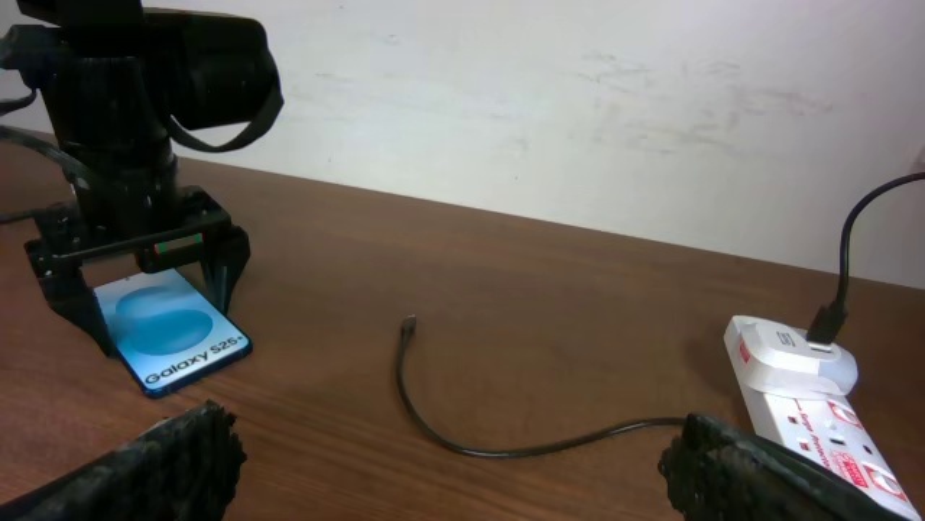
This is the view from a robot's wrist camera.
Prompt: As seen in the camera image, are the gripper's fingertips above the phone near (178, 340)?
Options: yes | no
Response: no

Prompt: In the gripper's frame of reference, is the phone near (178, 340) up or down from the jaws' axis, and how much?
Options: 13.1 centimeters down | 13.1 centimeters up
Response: 13.1 centimeters down

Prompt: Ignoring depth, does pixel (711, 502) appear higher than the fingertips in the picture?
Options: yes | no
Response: no

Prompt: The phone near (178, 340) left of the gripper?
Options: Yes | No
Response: Yes

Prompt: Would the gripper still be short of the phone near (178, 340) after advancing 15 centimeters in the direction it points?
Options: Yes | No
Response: Yes

